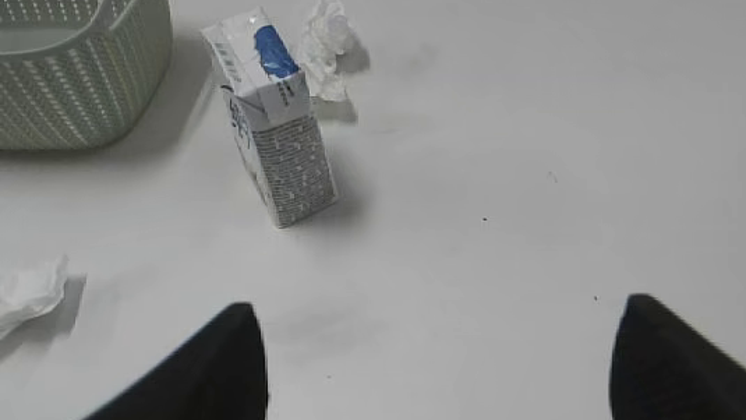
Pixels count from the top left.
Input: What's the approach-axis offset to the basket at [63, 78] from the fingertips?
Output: 293 millimeters.
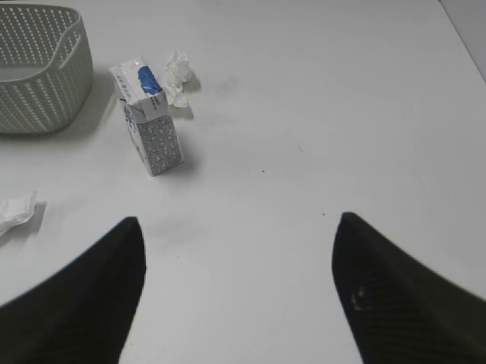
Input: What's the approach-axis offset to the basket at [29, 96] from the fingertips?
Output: 292 millimeters.
